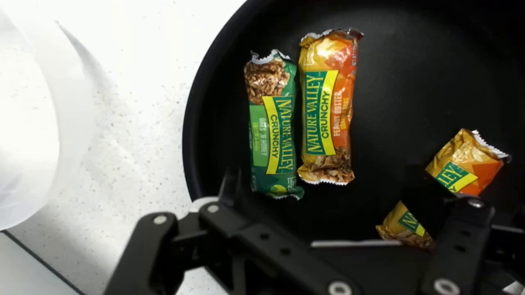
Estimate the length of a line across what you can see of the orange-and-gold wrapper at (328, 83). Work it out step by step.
Actual span: about 12.0 cm
Edge pixels: (322, 182), (332, 30)
Span in pixels = sqrt((332 - 322)^2 + (182 - 30)^2) = 152 px
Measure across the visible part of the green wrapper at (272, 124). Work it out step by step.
Actual span: about 12.1 cm
Edge pixels: (269, 55), (277, 198)
Span in pixels = sqrt((277 - 269)^2 + (198 - 55)^2) = 143 px
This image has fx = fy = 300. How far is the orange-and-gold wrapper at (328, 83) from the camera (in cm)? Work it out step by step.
Distance from the camera = focal length * actual span / span in pixels = 300 * 12.0 / 152 = 23.7 cm
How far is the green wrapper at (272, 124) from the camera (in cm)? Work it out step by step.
Distance from the camera = focal length * actual span / span in pixels = 300 * 12.1 / 143 = 25.4 cm
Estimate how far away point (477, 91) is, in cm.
23.6
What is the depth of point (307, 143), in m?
0.242
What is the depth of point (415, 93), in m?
0.244
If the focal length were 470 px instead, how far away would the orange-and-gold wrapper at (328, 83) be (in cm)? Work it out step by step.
Distance from the camera = focal length * actual span / span in pixels = 470 * 12.0 / 152 = 37.1 cm
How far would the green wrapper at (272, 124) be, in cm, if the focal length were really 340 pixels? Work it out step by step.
Distance from the camera = focal length * actual span / span in pixels = 340 * 12.1 / 143 = 28.8 cm
